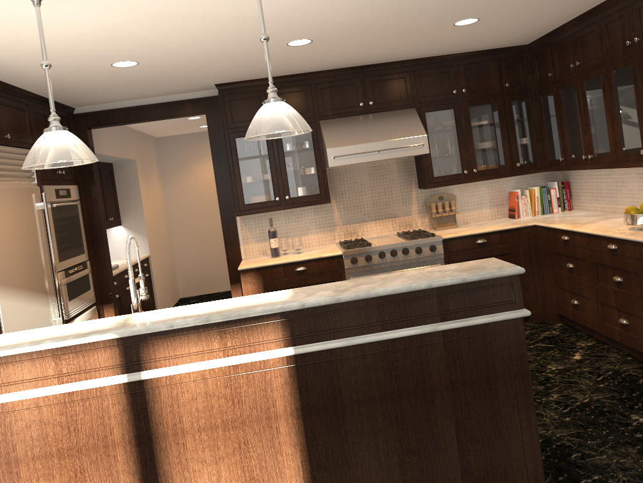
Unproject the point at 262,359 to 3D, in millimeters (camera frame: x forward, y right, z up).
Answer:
(2385, -243, -482)

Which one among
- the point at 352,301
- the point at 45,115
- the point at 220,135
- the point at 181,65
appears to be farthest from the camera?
the point at 220,135

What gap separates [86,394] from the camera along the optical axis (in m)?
2.36

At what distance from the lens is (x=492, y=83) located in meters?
5.38

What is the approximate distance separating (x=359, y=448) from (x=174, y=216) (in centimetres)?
715

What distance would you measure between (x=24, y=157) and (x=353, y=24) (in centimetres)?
268

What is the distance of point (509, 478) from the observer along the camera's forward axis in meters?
2.54

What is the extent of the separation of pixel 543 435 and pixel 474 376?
1.09 m

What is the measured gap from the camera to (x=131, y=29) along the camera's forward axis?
3.18m

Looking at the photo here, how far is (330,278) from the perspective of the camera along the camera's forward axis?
513 cm

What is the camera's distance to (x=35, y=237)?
4.28 meters

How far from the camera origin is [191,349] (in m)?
2.38

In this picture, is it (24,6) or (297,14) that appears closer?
(24,6)

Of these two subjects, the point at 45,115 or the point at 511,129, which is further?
the point at 511,129

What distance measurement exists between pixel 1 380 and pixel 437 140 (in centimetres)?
418

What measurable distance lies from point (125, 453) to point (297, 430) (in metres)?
0.70

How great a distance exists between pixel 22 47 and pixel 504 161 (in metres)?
4.20

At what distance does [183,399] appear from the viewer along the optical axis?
2.40 meters

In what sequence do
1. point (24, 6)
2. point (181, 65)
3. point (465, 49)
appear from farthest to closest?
point (465, 49), point (181, 65), point (24, 6)

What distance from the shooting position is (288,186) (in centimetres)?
533

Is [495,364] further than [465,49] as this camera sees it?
No

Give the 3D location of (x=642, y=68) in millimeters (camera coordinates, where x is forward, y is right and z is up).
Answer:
(3816, 2221, 1194)

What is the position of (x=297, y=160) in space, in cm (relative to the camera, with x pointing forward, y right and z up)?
(532, -22, 77)
